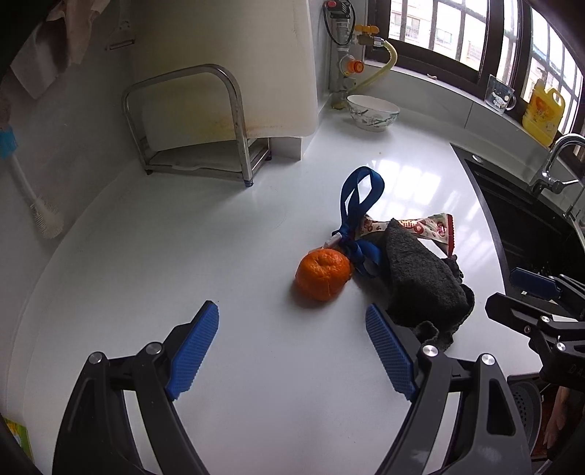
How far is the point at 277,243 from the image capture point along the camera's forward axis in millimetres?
232

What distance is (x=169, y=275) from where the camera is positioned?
207mm

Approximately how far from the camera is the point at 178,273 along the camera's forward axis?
20.9 centimetres

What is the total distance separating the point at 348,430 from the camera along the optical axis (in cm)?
12.3

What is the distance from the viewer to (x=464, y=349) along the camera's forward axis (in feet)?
0.50

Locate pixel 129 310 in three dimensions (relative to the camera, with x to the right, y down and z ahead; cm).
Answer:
(-16.8, 6.8, 17.9)

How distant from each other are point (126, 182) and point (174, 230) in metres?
0.17

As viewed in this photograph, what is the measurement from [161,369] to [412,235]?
0.658 ft

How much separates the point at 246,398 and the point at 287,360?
46mm

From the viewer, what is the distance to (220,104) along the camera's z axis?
20.8 centimetres

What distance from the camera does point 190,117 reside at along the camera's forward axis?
0.763 feet

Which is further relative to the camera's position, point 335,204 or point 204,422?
point 335,204

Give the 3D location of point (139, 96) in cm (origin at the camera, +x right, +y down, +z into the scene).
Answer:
(-22.4, -21.7, 21.4)

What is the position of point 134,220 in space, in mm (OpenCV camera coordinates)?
(-223, -35, 257)

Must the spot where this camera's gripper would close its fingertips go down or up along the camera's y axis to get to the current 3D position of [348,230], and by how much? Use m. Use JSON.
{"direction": "up", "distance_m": 0.049}

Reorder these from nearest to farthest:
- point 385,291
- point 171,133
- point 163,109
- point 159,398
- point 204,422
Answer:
1. point 159,398
2. point 204,422
3. point 385,291
4. point 163,109
5. point 171,133

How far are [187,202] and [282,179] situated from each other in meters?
0.13

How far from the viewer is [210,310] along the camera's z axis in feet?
0.34

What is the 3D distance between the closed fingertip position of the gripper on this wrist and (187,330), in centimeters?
6.5

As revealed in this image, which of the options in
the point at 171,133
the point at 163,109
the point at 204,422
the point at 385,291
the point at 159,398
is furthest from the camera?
the point at 171,133

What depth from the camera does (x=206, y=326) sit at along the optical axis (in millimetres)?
96

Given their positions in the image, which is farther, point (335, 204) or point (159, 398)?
point (335, 204)

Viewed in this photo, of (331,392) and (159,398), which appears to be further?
(331,392)

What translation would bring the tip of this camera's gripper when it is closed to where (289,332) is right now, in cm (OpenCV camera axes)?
(-0.3, 3.8, 4.6)

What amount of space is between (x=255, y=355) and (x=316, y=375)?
51 mm

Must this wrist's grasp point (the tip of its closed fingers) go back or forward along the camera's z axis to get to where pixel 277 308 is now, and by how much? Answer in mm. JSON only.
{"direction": "forward", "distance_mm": 58}

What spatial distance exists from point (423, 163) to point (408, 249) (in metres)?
0.28
